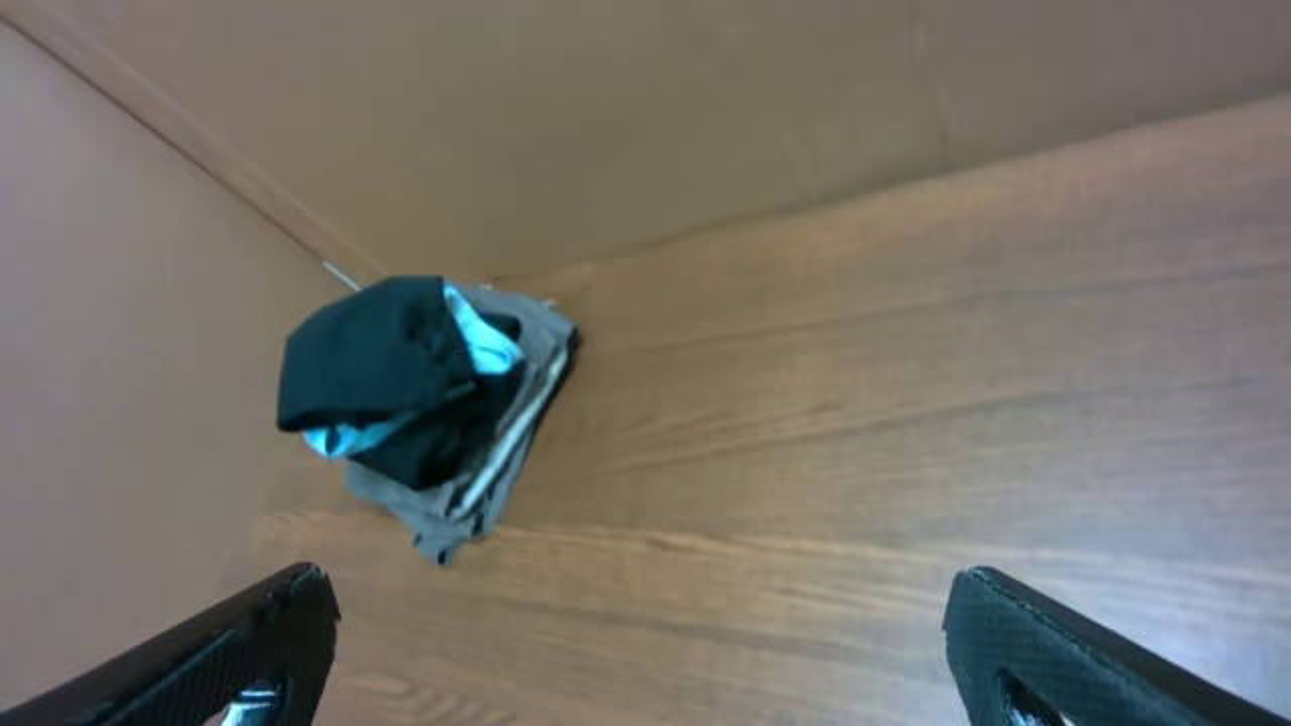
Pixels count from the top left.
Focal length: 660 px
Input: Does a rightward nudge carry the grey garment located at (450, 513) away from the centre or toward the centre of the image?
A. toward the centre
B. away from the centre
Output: A. toward the centre
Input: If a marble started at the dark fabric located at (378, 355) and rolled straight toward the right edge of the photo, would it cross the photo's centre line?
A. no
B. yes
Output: B. yes
